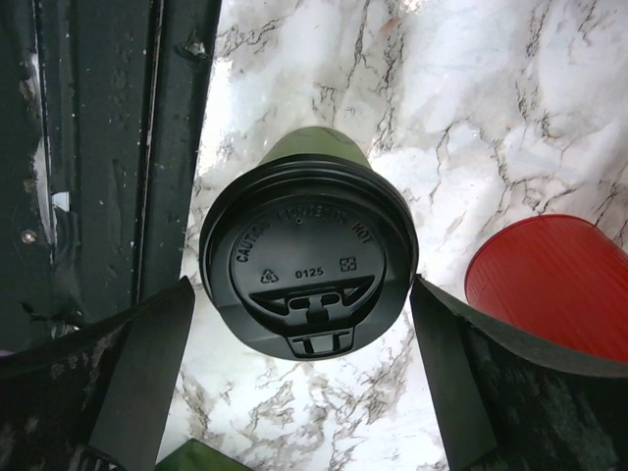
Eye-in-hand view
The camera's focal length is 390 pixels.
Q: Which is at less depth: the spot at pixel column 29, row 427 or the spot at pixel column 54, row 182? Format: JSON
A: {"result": "spot at pixel column 29, row 427"}
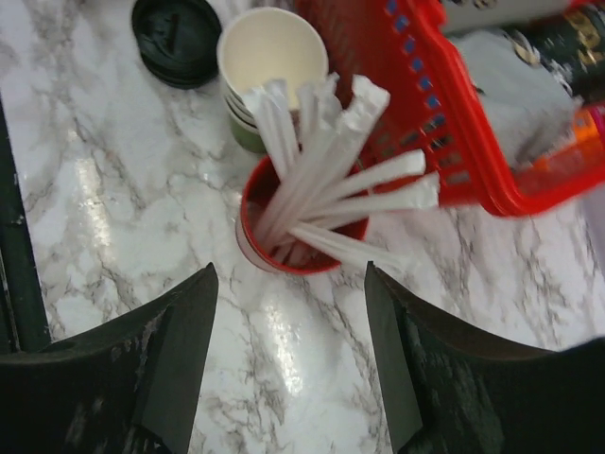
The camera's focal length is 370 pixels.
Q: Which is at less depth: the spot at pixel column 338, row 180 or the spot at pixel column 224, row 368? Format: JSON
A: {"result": "spot at pixel column 338, row 180"}
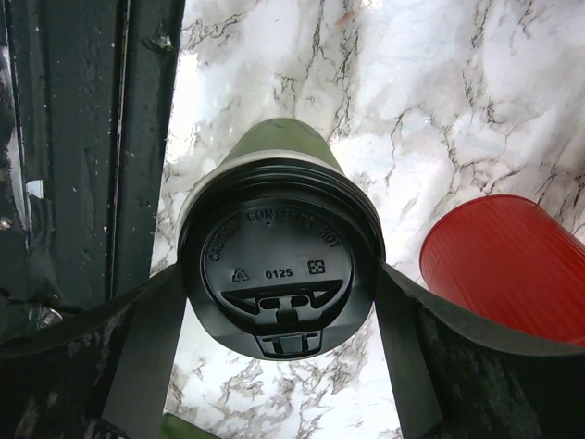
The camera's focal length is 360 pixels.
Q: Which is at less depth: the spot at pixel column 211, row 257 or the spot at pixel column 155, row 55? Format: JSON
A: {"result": "spot at pixel column 211, row 257"}
